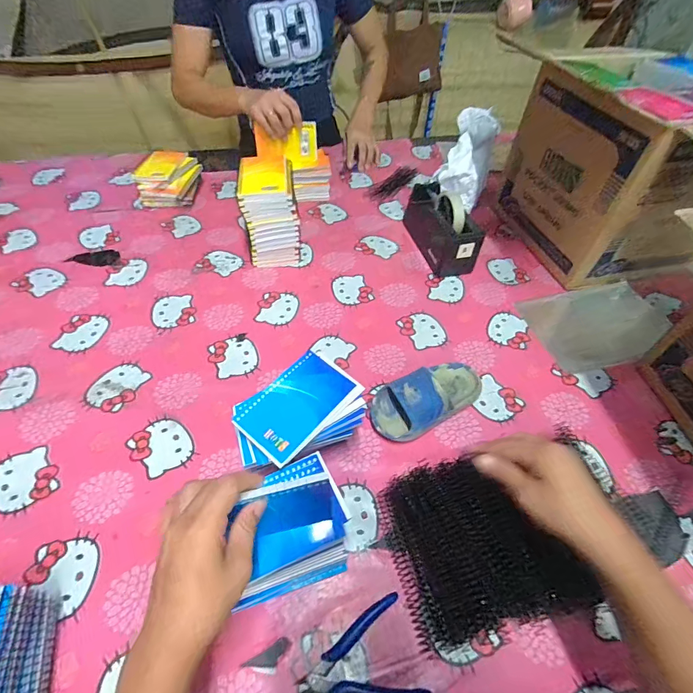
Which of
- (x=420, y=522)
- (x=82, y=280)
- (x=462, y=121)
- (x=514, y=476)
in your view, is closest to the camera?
(x=514, y=476)

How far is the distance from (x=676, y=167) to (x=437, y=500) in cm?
62.2

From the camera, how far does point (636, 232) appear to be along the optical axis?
2.373ft

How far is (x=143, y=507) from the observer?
1.546ft

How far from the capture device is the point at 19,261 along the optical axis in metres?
0.741

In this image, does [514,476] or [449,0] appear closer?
[514,476]

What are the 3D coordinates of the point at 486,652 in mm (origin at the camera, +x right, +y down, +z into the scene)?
(141, 309, 390)

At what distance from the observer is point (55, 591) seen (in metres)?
0.412

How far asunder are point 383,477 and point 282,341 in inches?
10.75

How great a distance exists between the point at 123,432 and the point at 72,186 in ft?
2.398

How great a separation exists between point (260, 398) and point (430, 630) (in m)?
0.303

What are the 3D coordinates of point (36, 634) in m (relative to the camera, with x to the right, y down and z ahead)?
(-0.286, 0.266, 0.357)

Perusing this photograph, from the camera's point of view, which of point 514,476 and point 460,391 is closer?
point 514,476

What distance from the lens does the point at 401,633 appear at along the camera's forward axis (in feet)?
1.303

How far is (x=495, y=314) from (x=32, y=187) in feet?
3.562

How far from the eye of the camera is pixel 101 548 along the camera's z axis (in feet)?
1.447

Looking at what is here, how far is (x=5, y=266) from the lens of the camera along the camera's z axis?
730mm

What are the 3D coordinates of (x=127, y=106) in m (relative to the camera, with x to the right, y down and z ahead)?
(-0.811, -0.888, 1.433)

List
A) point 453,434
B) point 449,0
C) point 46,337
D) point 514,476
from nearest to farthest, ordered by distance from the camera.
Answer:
point 514,476 < point 453,434 < point 46,337 < point 449,0

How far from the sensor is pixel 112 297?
27.20 inches

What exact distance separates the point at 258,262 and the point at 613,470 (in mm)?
667

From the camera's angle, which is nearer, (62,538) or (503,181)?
(62,538)

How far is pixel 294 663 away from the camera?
14.91 inches
